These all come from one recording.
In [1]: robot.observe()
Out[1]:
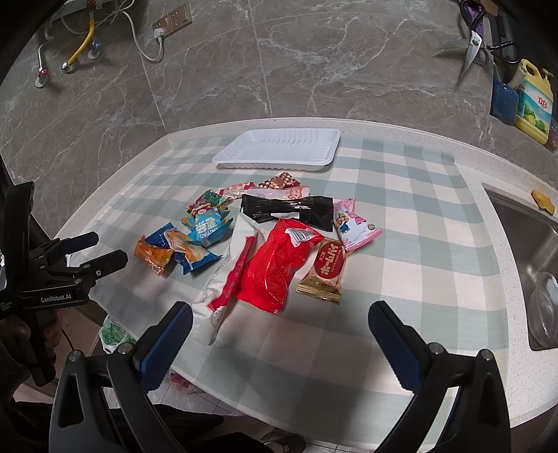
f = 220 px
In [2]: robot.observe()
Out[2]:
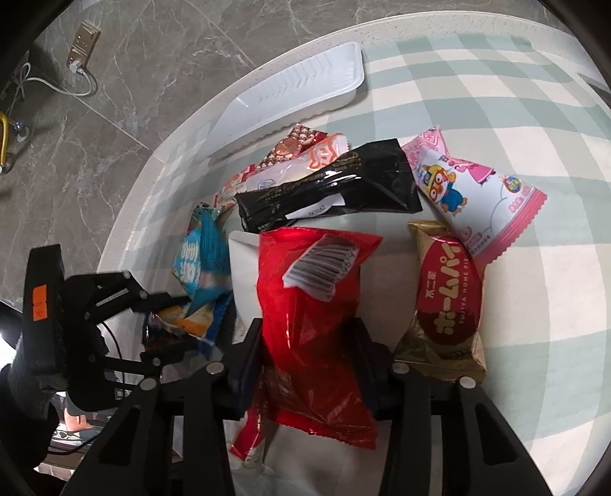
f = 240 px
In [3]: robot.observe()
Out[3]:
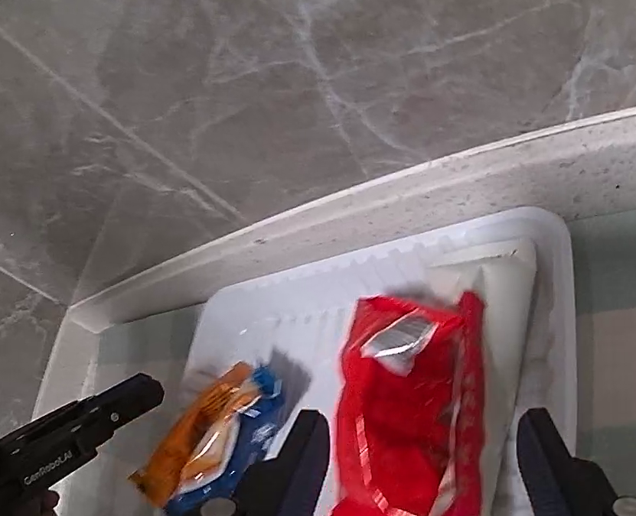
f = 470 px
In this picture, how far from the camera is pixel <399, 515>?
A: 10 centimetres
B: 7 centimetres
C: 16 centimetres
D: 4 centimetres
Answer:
C
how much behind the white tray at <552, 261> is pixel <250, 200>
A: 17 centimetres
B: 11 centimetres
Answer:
B
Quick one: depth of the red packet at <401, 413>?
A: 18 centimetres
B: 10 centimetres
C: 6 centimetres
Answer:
A
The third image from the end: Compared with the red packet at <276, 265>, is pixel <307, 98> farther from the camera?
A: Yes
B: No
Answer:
A
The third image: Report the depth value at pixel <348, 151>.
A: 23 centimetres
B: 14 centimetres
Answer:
A
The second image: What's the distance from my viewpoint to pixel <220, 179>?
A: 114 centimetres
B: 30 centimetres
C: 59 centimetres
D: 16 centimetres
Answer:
B
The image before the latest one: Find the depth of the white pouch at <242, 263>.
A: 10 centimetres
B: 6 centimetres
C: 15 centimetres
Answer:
C
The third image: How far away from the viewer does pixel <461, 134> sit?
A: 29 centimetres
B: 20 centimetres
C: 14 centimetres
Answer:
B
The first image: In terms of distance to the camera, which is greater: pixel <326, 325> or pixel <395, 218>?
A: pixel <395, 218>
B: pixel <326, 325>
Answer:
A
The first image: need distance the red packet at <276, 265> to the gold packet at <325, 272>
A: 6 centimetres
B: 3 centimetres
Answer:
A
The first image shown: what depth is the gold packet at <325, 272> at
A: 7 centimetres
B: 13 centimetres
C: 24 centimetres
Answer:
C
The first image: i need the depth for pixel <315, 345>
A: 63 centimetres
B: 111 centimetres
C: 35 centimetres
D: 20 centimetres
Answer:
D
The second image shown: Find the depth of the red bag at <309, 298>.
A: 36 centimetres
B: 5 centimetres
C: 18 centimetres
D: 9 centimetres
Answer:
D
